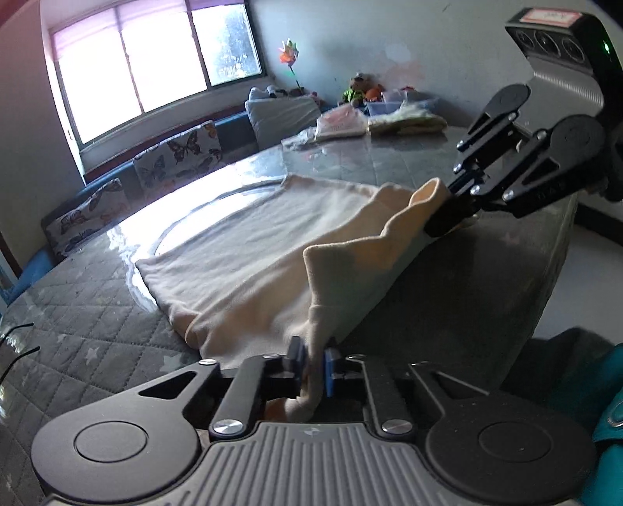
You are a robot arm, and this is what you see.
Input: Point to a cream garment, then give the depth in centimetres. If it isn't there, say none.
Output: (253, 249), 31.0cm
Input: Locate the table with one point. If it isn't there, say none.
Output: (97, 331)
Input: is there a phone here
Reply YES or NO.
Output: NO
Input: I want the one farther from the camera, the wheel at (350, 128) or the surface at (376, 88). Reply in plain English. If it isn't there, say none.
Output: none
